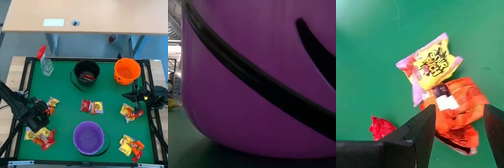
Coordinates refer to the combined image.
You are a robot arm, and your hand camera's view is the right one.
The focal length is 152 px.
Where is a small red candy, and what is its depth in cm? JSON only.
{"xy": [381, 127], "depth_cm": 18.2}
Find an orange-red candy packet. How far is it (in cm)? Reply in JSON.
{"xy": [456, 105], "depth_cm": 14.2}
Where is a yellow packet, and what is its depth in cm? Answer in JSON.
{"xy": [429, 63], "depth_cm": 17.9}
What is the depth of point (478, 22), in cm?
20.1
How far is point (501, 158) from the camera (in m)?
0.078
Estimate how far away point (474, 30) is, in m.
0.200
